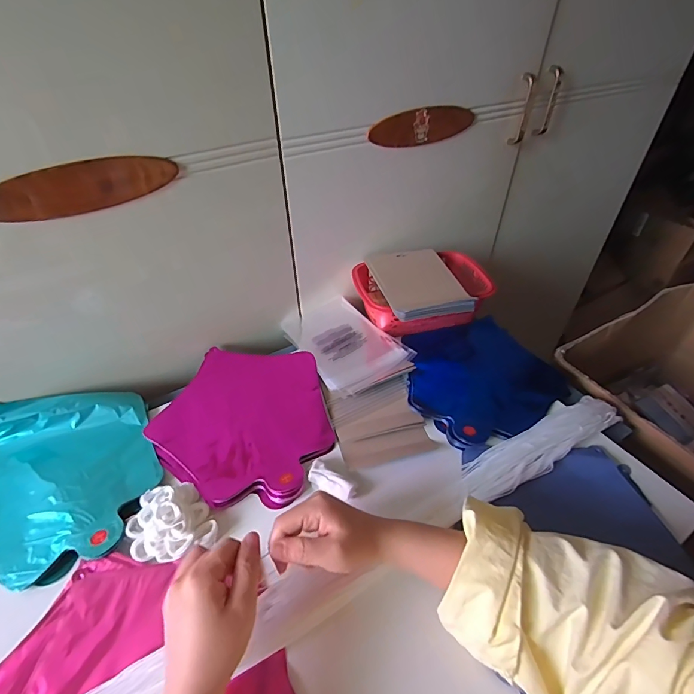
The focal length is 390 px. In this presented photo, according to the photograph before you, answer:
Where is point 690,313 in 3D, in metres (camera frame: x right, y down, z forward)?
(0.774, -0.076, 0.877)

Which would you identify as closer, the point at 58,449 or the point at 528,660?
the point at 528,660

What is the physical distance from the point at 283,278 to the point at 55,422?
404 mm

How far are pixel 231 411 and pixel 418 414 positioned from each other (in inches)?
9.97

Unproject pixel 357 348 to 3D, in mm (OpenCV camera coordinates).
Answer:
(16, 2, 611)

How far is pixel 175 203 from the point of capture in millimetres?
682

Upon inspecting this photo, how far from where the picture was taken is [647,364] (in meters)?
1.024

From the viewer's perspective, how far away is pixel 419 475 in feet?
1.524

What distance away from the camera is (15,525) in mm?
415

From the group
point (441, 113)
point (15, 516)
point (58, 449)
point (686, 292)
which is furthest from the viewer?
point (686, 292)

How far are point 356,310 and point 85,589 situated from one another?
19.71 inches

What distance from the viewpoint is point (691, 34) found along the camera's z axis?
0.843m

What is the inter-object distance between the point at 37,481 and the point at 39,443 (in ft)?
0.211

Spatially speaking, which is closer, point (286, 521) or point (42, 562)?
point (286, 521)

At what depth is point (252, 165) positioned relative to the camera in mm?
680

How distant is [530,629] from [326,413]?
0.314 m

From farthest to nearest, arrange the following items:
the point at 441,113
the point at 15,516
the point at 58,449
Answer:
the point at 441,113
the point at 58,449
the point at 15,516

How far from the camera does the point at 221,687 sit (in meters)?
0.263

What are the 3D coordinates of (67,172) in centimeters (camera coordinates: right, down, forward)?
(-28.8, -18.1, 40.2)

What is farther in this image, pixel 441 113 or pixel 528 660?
pixel 441 113

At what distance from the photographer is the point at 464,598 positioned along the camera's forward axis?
30.7 centimetres

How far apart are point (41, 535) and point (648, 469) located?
696 mm

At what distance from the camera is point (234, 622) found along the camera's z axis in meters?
0.276
